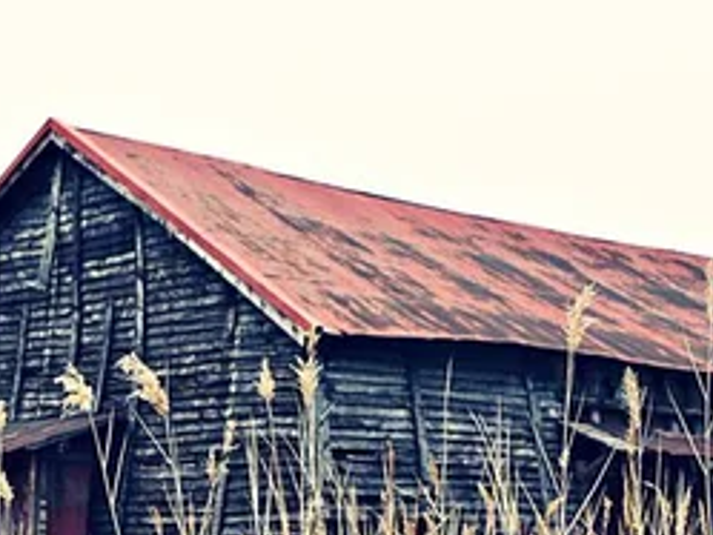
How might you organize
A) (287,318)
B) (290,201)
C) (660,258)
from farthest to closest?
(660,258) > (290,201) > (287,318)

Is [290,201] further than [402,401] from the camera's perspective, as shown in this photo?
Yes

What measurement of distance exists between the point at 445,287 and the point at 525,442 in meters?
1.97

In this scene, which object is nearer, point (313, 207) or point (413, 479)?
point (413, 479)

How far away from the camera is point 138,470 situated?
18.0 m

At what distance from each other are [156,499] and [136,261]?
2.71 meters

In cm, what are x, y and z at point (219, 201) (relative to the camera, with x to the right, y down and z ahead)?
(-148, -71, 1942)

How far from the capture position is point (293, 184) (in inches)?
859

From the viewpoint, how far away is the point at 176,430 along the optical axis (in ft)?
59.2

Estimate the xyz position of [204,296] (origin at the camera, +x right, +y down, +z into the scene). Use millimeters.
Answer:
(-1518, 285, 18105)

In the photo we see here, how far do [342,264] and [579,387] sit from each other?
2.78 meters

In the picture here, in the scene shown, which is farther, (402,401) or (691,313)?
(691,313)

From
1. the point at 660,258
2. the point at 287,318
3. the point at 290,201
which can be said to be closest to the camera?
the point at 287,318

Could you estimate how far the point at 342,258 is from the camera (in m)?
18.9

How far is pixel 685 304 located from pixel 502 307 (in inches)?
182

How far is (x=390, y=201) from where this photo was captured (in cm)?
2300

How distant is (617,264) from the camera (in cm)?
2407

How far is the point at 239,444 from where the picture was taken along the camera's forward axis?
687 inches

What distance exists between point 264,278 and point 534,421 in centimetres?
318

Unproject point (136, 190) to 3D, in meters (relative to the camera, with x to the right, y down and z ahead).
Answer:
(-2.27, -0.80, 18.65)

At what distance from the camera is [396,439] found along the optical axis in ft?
56.5

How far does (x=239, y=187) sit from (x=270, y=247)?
2.39m

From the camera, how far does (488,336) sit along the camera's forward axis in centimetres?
1750
